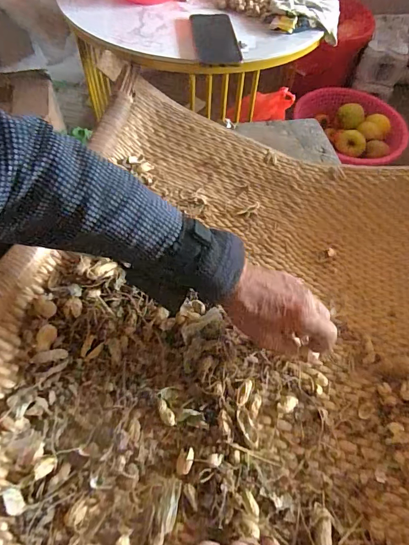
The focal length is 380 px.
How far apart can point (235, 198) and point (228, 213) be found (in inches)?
1.11

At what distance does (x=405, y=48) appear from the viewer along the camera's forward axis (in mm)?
1006

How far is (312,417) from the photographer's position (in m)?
0.455

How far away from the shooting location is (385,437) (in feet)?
1.479

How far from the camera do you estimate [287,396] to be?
18.09 inches

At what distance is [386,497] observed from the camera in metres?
0.431

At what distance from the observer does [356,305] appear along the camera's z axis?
0.522 metres

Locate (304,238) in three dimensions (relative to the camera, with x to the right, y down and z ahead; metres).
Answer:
(0.151, -0.056, 0.565)

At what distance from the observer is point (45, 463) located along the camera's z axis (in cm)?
41.6

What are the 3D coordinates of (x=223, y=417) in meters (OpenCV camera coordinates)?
(0.022, 0.142, 0.446)

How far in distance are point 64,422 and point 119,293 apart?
0.141 m

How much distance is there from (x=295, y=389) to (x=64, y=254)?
33.2 cm

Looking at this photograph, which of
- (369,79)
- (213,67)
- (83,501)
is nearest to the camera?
(83,501)

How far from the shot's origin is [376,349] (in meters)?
0.493

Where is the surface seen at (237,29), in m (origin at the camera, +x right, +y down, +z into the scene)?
(0.061, -0.453, 0.628)

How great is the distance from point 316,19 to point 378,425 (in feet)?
2.166

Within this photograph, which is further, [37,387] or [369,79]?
[369,79]

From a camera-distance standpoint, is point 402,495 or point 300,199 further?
point 300,199

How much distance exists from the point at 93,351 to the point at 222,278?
7.13 inches

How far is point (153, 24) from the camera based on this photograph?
2.049 ft

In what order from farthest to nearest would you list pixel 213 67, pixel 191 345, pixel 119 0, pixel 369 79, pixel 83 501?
pixel 369 79 > pixel 119 0 > pixel 213 67 > pixel 191 345 > pixel 83 501

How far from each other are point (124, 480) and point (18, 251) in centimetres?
26.8

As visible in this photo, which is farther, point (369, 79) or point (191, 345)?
point (369, 79)
